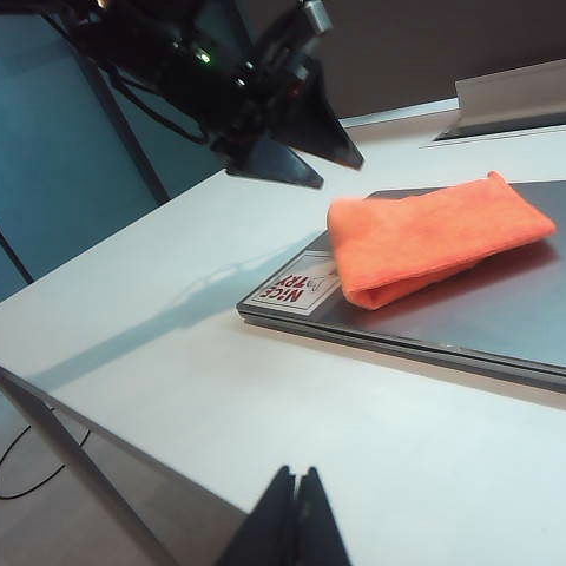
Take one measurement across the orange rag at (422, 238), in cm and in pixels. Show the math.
Physical span ≈ 15.7 cm
Endpoints: (335, 259), (538, 211)
Span in the image = √((538 − 335)² + (259 − 211)²) = 209 px
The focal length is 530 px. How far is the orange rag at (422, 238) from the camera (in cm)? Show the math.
Depth = focal length × physical span / span in the image = 530 × 15.7 / 209 = 39.8 cm
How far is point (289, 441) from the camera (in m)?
0.338
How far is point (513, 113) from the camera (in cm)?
76.3
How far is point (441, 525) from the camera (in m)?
0.254
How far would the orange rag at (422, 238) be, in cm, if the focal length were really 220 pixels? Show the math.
Depth = focal length × physical span / span in the image = 220 × 15.7 / 209 = 16.5 cm
